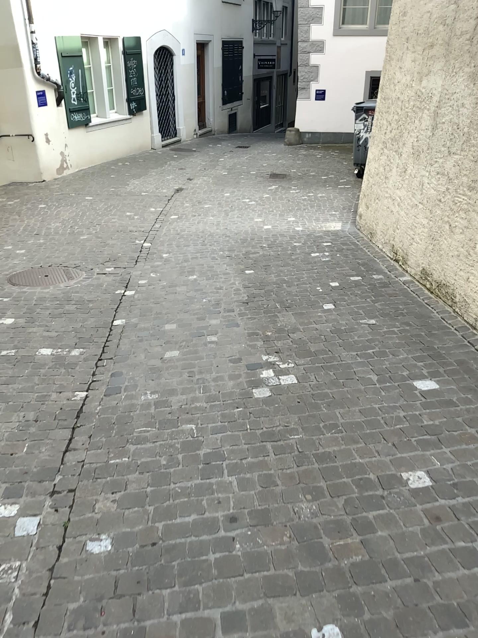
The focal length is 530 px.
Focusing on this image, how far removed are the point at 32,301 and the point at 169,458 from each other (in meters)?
2.70

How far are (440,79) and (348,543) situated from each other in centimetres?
361

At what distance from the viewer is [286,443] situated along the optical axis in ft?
8.18

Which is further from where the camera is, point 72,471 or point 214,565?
point 72,471

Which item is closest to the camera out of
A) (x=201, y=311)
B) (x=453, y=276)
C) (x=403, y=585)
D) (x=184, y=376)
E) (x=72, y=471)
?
(x=403, y=585)

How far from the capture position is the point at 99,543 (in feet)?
6.36

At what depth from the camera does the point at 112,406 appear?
9.55 feet

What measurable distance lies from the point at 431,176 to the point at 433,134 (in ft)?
1.08

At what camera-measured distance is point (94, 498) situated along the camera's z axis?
2.18m

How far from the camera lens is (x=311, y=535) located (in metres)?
1.92

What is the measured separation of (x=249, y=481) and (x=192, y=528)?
1.15ft

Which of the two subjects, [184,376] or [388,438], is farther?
[184,376]

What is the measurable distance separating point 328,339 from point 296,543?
1873 millimetres

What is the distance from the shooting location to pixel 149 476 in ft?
7.59

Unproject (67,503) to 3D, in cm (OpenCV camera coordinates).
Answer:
(-70, 78, 216)

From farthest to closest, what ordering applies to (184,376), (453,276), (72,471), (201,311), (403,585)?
(201,311) > (453,276) > (184,376) > (72,471) > (403,585)

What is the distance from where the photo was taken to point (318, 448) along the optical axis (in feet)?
8.01

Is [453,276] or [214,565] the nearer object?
[214,565]

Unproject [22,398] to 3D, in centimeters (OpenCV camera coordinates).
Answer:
(-122, 49, 299)

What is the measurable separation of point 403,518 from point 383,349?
1548 mm

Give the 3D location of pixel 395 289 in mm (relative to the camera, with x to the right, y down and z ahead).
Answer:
(1344, -195, 4504)

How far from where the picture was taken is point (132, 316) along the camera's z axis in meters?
4.24

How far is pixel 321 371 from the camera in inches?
125
